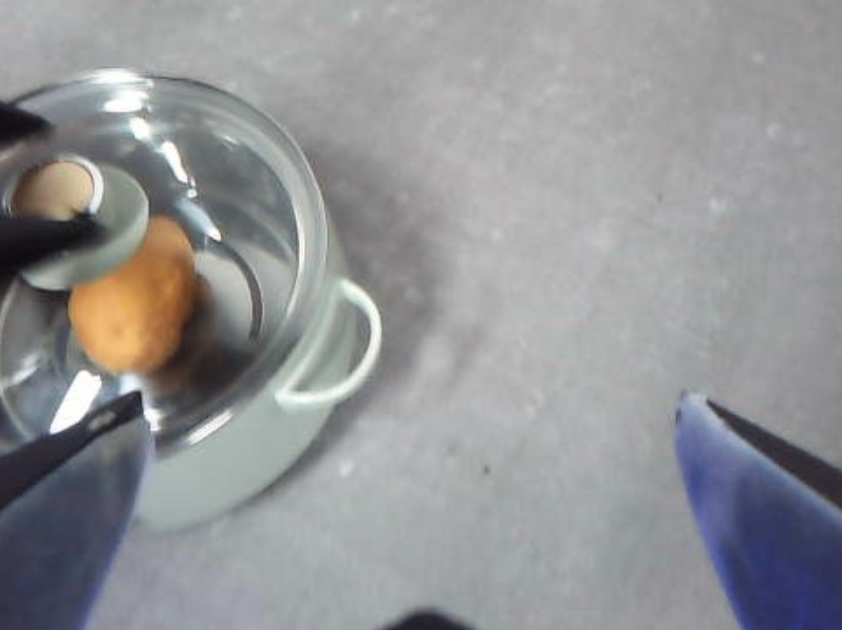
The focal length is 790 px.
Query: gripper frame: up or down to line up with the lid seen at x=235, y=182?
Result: For pointing at the lid seen at x=235, y=182, the required vertical shift in the gripper frame is down.
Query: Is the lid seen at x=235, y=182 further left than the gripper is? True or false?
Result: true
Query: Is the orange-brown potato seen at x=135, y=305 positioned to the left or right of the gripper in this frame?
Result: Left, I think.
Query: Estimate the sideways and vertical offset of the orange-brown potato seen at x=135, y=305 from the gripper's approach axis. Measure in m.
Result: It's 0.153 metres left and 0.109 metres down in the gripper's frame.
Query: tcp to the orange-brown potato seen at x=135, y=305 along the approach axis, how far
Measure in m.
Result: Estimated 0.281 metres.
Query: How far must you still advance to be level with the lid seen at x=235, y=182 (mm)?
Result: 354 millimetres from the fingertips.
